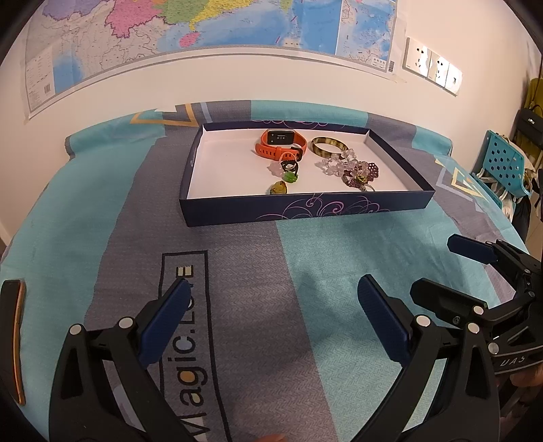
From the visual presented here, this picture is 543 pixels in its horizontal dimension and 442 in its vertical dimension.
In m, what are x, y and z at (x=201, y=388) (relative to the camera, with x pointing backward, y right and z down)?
(-0.090, -0.043, 0.103)

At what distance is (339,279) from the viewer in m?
0.16

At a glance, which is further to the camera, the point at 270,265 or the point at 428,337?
the point at 270,265

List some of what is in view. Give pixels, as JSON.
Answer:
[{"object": "clear bead bracelet", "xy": [336, 163]}, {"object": "dark red bead string", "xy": [373, 170]}, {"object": "yellow ring", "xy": [280, 187]}, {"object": "blue chair", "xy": [502, 163]}, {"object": "striped bangle", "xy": [328, 146]}, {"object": "orange watch", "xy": [280, 144]}]

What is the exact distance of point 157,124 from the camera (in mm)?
326

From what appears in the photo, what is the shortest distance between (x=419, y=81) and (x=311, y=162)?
42.0cm

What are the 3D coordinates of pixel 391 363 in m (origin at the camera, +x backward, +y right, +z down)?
(-0.105, 0.085, 0.104)

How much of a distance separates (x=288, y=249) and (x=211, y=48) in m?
0.36

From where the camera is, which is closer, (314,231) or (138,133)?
(314,231)

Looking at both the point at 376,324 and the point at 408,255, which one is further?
the point at 408,255

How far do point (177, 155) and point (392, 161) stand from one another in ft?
1.09

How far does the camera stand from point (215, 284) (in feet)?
0.48

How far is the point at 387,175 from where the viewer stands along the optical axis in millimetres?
279

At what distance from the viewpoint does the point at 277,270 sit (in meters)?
0.16

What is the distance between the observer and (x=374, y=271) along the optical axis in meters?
0.16

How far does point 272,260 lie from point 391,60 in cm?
49.0

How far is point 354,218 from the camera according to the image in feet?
0.68

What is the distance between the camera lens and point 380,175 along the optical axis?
0.903 ft
